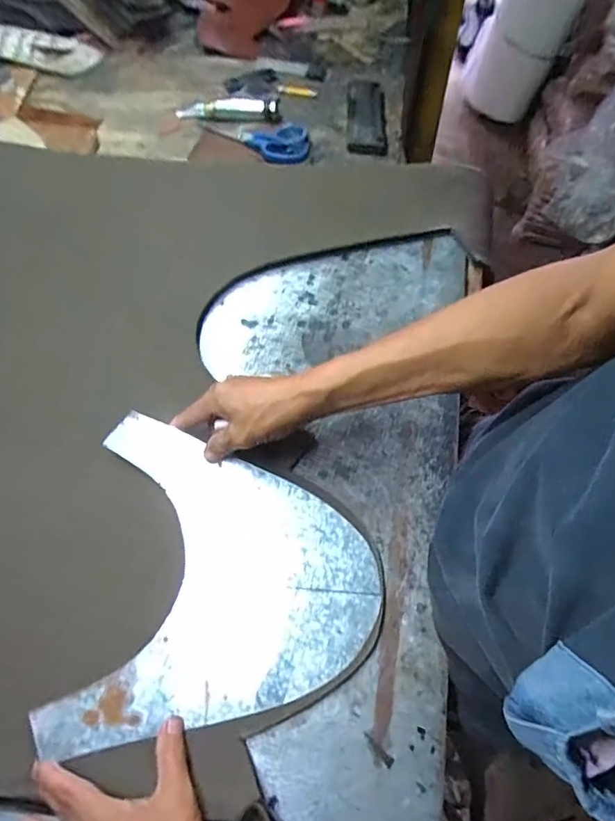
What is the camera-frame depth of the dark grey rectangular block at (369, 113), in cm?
74.3
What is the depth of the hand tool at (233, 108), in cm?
73.7
